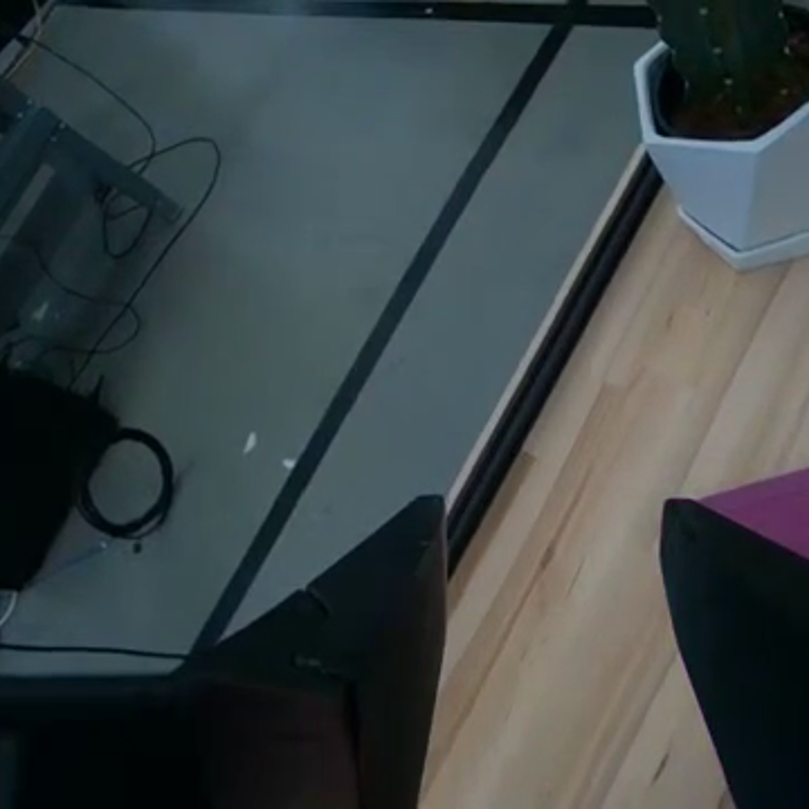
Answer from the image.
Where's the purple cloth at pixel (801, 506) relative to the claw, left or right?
Aligning the TCP with the purple cloth requires a shift to the right.
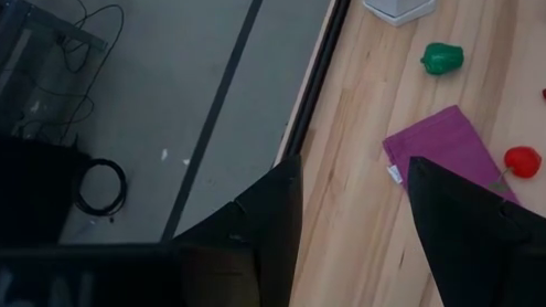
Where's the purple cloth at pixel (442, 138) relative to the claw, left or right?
Aligning the TCP with the purple cloth requires a shift to the right.
